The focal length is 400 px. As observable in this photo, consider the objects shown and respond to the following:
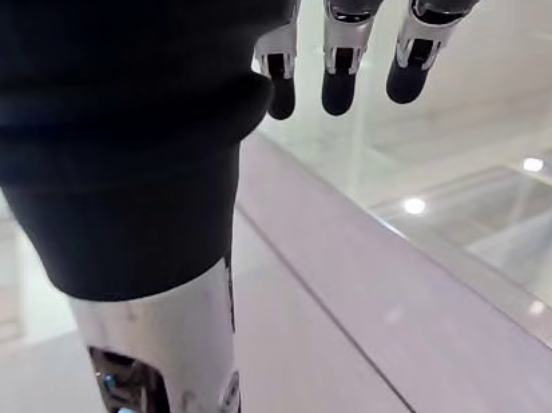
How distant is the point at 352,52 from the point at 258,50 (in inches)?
1.58

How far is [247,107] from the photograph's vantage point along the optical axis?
6.9 cm

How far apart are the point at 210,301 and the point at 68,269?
0.086 feet

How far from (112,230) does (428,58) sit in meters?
0.14

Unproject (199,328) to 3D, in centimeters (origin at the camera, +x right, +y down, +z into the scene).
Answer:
(-1.5, 2.4, 8.0)

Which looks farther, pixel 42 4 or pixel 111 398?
pixel 111 398

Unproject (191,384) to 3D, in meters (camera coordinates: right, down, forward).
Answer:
(-0.017, 0.036, 0.084)

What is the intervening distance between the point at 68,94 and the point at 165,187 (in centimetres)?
1.9

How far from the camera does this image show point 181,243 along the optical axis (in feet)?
0.23

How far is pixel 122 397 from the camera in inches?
3.22

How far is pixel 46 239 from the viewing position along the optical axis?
0.06 m

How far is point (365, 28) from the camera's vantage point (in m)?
0.15

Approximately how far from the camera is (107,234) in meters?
0.06

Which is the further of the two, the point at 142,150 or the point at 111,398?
the point at 111,398

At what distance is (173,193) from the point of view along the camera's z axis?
2.52 inches

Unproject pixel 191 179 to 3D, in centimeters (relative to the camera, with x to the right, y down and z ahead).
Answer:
(-1.4, -0.4, 6.5)

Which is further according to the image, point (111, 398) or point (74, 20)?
point (111, 398)

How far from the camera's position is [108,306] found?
7.1cm

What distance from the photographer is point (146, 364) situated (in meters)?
0.08
